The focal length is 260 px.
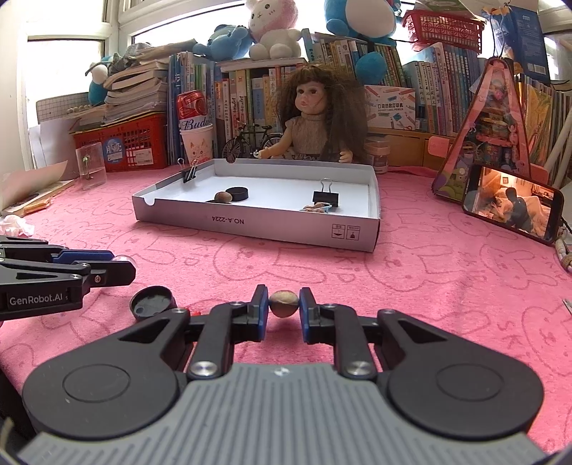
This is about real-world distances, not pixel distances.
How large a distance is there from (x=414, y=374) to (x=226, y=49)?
733 mm

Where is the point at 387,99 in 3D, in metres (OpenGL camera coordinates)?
(0.230, 0.282, -0.504)

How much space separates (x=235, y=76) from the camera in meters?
0.568

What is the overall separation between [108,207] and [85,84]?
0.692 metres

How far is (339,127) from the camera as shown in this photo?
1.505 feet

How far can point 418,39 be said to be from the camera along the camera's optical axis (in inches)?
18.62

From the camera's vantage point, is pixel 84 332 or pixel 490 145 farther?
pixel 490 145

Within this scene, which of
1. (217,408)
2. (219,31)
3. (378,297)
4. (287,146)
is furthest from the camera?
(219,31)

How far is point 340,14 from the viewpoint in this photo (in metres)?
0.470

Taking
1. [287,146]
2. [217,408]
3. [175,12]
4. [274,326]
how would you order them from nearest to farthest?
1. [217,408]
2. [274,326]
3. [287,146]
4. [175,12]

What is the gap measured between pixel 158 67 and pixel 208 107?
180 mm

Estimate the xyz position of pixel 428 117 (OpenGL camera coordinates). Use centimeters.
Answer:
(33.1, 24.9, -50.0)

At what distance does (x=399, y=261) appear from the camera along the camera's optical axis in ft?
0.764

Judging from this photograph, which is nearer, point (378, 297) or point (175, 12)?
point (378, 297)

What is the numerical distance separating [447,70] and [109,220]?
0.741 m

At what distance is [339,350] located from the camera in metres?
0.065

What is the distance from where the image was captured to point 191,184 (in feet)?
1.447

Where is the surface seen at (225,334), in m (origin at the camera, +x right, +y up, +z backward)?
(-0.017, -0.031, -0.072)

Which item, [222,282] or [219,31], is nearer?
[222,282]

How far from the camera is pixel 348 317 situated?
0.085m

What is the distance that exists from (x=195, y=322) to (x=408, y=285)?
0.591ft

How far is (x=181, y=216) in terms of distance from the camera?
295 mm

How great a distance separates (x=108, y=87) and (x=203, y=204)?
0.618 m
